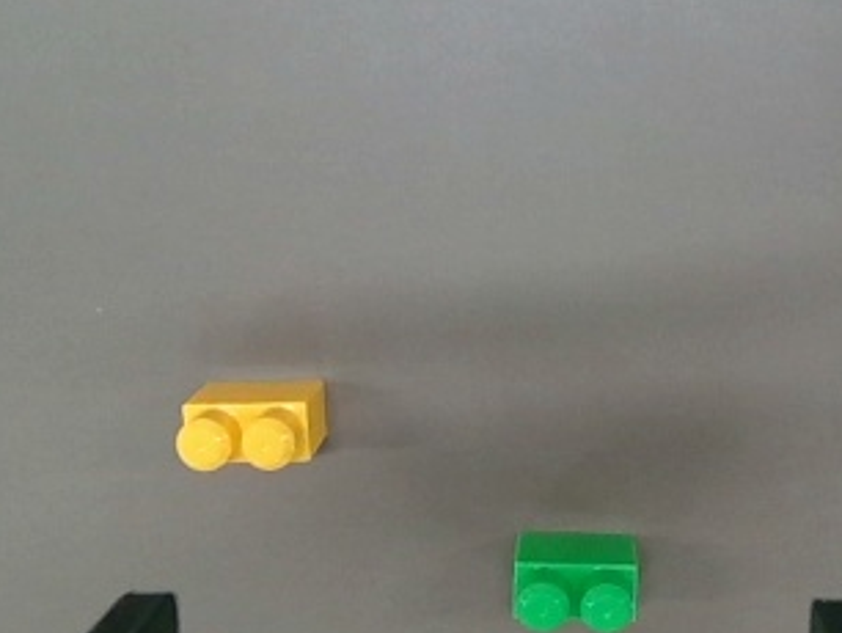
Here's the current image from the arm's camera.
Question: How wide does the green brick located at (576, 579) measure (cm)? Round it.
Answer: 6 cm

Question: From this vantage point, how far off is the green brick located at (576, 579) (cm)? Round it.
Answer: 53 cm

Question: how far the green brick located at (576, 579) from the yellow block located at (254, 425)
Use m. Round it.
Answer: 0.18 m

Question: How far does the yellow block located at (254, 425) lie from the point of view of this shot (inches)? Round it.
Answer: 20 in

